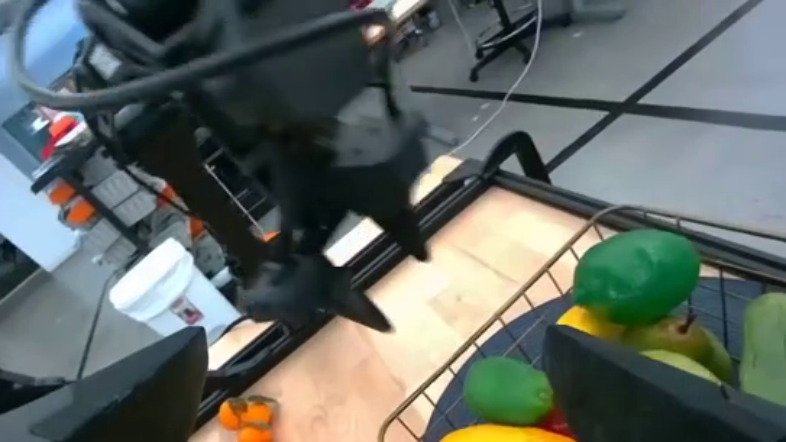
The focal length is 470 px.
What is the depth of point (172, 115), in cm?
49.7
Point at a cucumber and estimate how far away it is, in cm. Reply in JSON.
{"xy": [766, 349], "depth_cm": 26.5}
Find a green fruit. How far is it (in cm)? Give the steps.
Location: (505, 390)
Endpoints: (504, 424), (513, 359)
Size in pixels = sqrt((513 - 504)**2 + (424 - 359)**2) = 66 px
Real size ~ 4.5 cm
Distance from the camera = focal length * real size / size in pixels = 470 * 4.5 / 66 = 32.0 cm
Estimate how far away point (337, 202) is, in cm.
29.1
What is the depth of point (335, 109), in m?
0.215
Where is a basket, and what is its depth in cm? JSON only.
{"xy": [740, 277], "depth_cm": 40.2}
